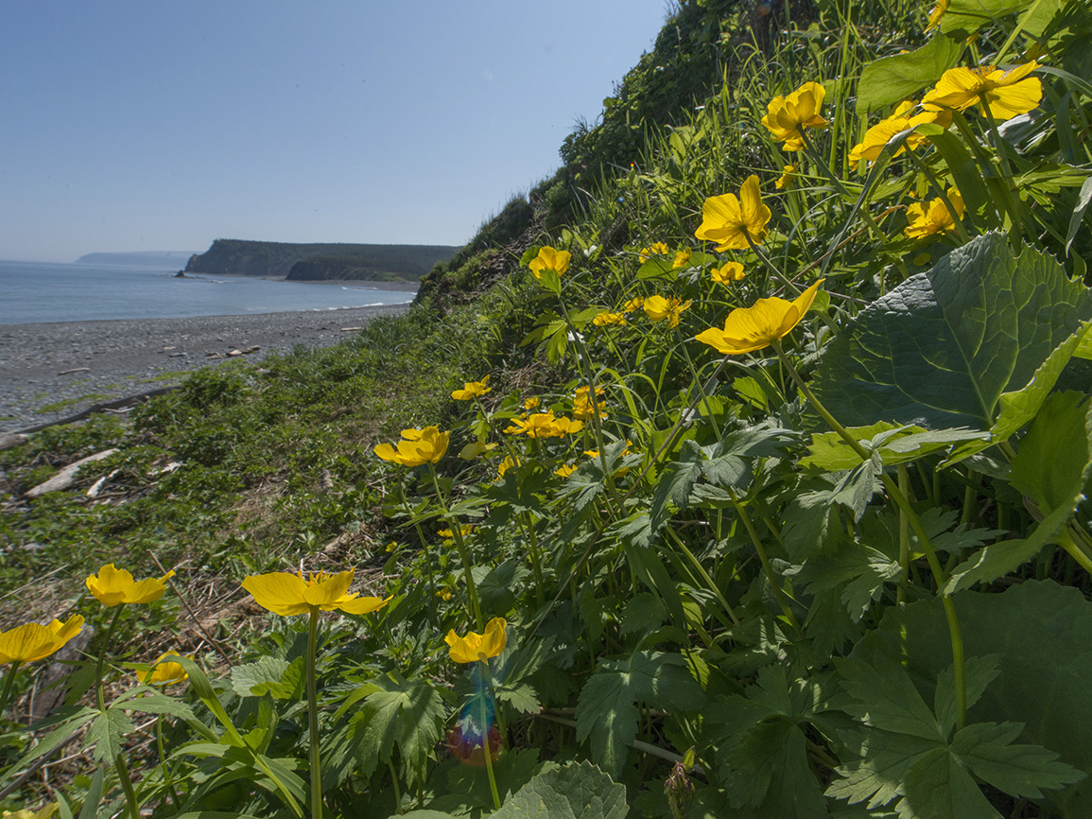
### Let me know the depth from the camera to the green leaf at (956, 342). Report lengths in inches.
10.9

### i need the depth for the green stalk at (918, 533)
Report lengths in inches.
9.5

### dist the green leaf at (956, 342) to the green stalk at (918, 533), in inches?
3.4

